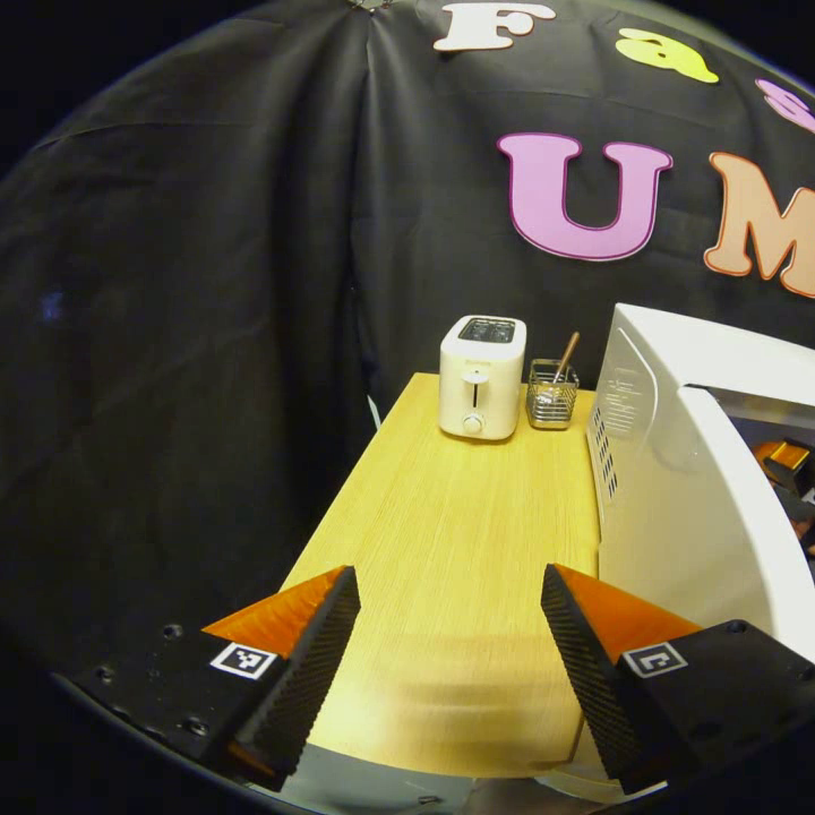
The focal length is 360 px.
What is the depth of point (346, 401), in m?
0.768
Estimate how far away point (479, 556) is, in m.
0.366
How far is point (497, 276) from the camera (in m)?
0.664
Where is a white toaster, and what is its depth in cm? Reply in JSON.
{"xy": [480, 366], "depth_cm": 48.8}
